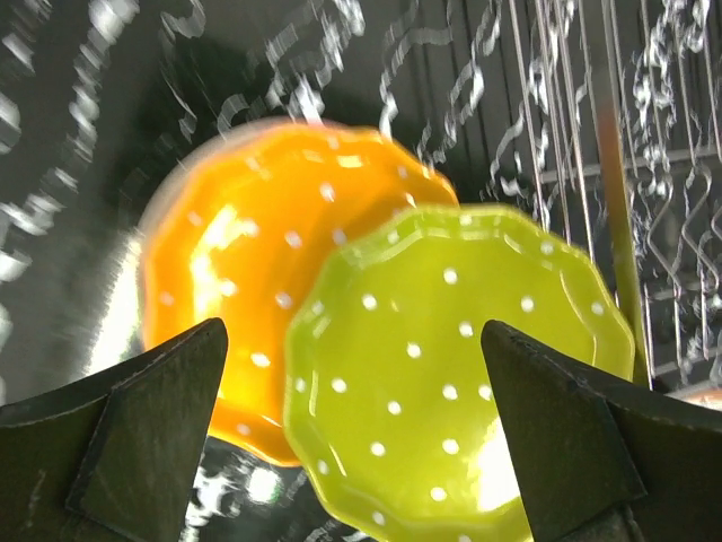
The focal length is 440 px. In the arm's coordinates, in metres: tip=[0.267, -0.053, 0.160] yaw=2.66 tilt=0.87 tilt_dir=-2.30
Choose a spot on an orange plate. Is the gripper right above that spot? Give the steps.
Orange plate: pixel (244, 225)
Going straight down, the gripper lands at: (306, 304)
Gap right in the image ≈ -0.033 m
Gap up in the image ≈ 0.045 m
Image right, in the arm's axes = (cos(yaw), sin(yaw)) = (cos(2.66), sin(2.66)) = (-0.886, 0.463)
Image up, in the arm's axes = (-sin(yaw), cos(yaw)) = (-0.463, -0.886)
Move = gap right · image right + gap up · image up = -0.033 · (-0.886, 0.463) + 0.045 · (-0.463, -0.886) = (0.008, -0.055) m
Goal = tip + move = (0.267, -0.053) + (0.008, -0.055) = (0.275, -0.108) m
Distance to move = √(0.008² + (-0.055)²) = 0.056 m
Lined up (within 0.02 m)? 0.056 ≥ 0.02, so no
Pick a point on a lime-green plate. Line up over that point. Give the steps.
Lime-green plate: pixel (395, 434)
Going straight down, the gripper lands at: (306, 304)
Gap right in the image ≈ 0.051 m
Gap up in the image ≈ -0.075 m
Image right, in the arm's axes = (cos(yaw), sin(yaw)) = (cos(2.66), sin(2.66)) = (-0.886, 0.463)
Image up, in the arm's axes = (-sin(yaw), cos(yaw)) = (-0.463, -0.886)
Move = gap right · image right + gap up · image up = 0.051 · (-0.886, 0.463) + (-0.075) · (-0.463, -0.886) = (-0.010, 0.090) m
Goal = tip + move = (0.267, -0.053) + (-0.010, 0.090) = (0.257, 0.037) m
Distance to move = √((-0.010)² + 0.090²) = 0.091 m
Lined up before moving (within 0.02 m)? 0.091 ≥ 0.02, so no
